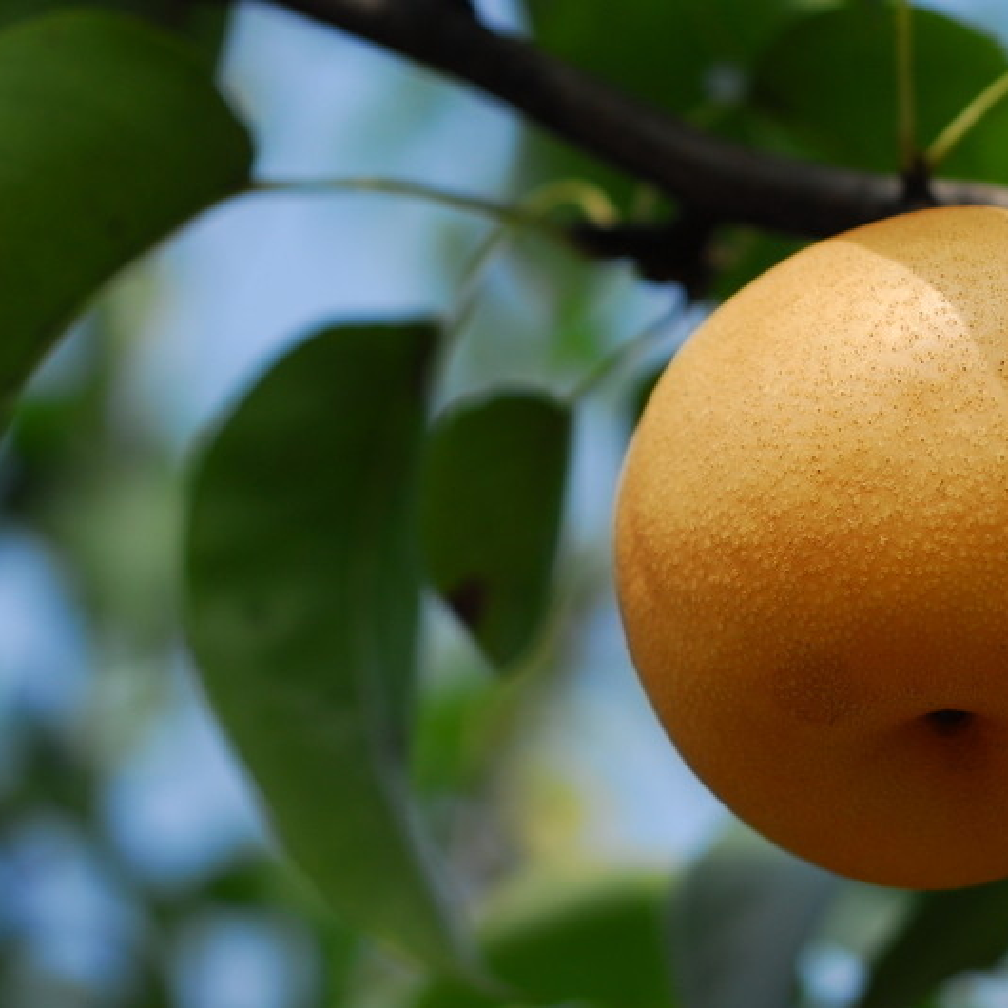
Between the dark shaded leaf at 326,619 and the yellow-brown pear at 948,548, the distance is 17 cm.
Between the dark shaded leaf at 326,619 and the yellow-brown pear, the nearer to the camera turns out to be the yellow-brown pear.
